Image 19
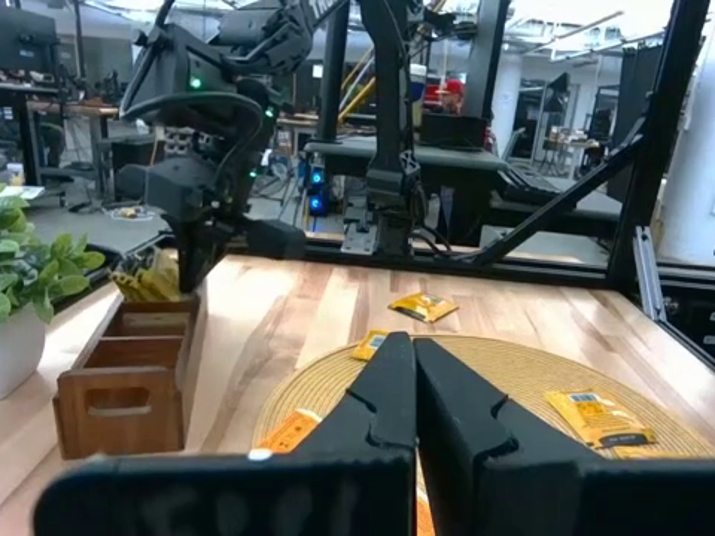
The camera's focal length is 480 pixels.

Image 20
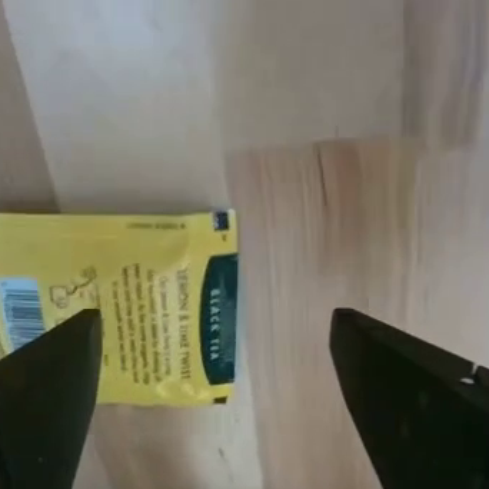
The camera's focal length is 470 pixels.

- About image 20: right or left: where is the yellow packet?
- Left
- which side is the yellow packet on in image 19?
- Right
